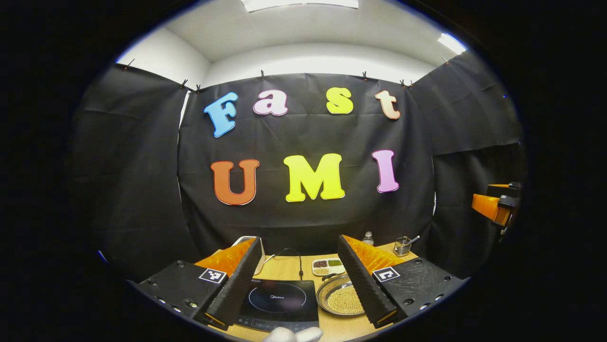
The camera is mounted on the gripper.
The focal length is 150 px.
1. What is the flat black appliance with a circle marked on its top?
An induction cooktop
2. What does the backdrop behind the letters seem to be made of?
It seems to be made of black fabric.
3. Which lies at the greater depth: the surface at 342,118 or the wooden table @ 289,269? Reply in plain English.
The surface at 342,118 is the more distant one.
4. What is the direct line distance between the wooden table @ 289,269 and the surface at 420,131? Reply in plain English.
Around 1275 millimeters.
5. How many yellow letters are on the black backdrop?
Two
